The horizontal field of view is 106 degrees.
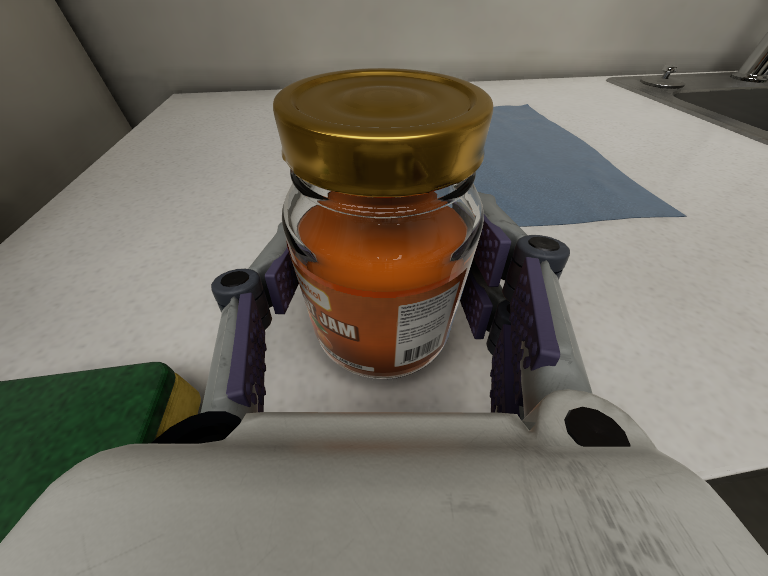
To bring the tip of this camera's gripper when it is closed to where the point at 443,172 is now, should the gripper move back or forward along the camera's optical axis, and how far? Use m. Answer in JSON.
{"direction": "back", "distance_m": 0.061}

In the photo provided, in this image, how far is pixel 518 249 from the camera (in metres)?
0.087

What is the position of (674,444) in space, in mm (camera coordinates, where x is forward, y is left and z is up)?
(130, -131, -70)

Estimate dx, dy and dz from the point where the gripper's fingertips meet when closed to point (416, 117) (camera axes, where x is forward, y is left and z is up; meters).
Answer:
(-0.059, -0.008, 0.025)

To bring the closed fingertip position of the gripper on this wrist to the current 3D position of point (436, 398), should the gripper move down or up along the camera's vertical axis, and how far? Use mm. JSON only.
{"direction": "down", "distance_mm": 71}

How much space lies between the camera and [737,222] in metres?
0.243

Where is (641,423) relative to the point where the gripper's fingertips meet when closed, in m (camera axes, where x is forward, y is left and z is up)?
(0.006, -0.121, -0.080)

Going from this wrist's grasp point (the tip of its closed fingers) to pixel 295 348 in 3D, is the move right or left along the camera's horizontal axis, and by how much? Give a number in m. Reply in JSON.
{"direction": "left", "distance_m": 0.049}

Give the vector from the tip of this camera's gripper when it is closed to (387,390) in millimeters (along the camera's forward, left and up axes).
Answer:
(17, -2, -68)

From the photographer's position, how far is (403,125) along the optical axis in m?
0.066

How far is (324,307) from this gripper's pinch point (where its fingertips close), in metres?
0.042

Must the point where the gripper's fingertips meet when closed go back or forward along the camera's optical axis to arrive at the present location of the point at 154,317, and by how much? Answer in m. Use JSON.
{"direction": "forward", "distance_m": 0.048}

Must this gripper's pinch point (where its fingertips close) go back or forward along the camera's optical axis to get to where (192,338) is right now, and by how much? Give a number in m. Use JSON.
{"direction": "forward", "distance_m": 0.037}

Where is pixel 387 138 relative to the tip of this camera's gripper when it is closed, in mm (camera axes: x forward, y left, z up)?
(-70, -1, 15)

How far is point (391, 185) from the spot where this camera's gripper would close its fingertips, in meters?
0.063

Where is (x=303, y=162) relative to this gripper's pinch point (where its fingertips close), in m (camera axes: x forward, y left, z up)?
(-0.059, 0.019, 0.015)

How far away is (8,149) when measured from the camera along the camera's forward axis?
0.316 m

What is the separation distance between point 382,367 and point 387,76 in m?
0.106

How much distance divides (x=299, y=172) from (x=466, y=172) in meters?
0.043

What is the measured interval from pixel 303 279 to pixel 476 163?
0.211ft
